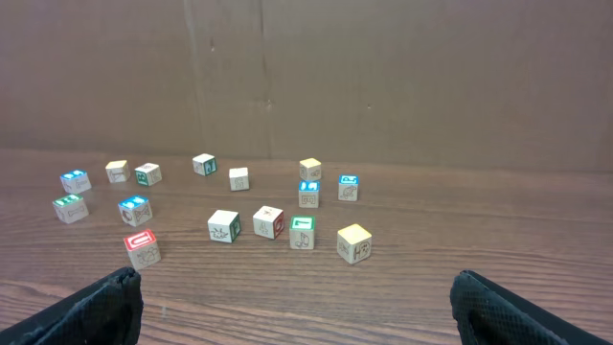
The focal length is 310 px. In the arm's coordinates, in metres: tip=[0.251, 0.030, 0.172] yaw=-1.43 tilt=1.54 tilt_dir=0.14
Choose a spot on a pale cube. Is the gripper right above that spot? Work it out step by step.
Pale cube: pixel (141, 242)
Going straight down, the gripper lands: below the picture
Error right in the picture ≈ -0.193 m
Error up in the picture ≈ 0.218 m
Picture right, in the arm's axes = (cos(yaw), sin(yaw)) = (cos(-1.43), sin(-1.43)) = (0.140, -0.990)
Picture up, in the arm's axes = (-sin(yaw), cos(yaw)) = (0.990, 0.140)
Move = error right × picture right + error up × picture up = -0.193 × (0.140, -0.990) + 0.218 × (0.990, 0.140) = (0.189, 0.222) m
Target = tip + move = (0.251, 0.030) + (0.189, 0.222) = (0.440, 0.252) m
Distance to move = √(0.189² + 0.222²) = 0.292 m
Lined up (within 0.02 m)? 0.292 ≥ 0.02, so no
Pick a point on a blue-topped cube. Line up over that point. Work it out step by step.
Blue-topped cube: pixel (348, 180)
Going straight down, the gripper lands: below the picture
Error right in the picture ≈ 0.066 m
Error up in the picture ≈ 0.362 m
Picture right, in the arm's axes = (cos(yaw), sin(yaw)) = (cos(-1.43), sin(-1.43)) = (0.140, -0.990)
Picture up, in the arm's axes = (-sin(yaw), cos(yaw)) = (0.990, 0.140)
Move = error right × picture right + error up × picture up = 0.066 × (0.140, -0.990) + 0.362 × (0.990, 0.140) = (0.368, -0.015) m
Target = tip + move = (0.251, 0.030) + (0.368, -0.015) = (0.619, 0.015) m
Distance to move = √(0.368² + (-0.015)²) = 0.368 m
Lined up before moving (within 0.02 m)? 0.368 ≥ 0.02, so no
